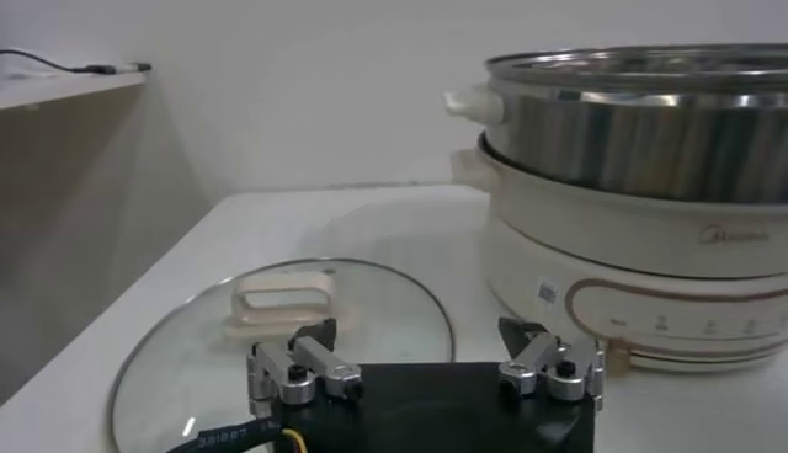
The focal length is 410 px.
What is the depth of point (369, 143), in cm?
67.7
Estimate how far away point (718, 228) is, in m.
0.247
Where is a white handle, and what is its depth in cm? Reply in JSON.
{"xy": [472, 102], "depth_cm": 32.9}
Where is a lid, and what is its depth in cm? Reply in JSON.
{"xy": [179, 395], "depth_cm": 31.6}
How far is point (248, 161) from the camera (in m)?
0.693
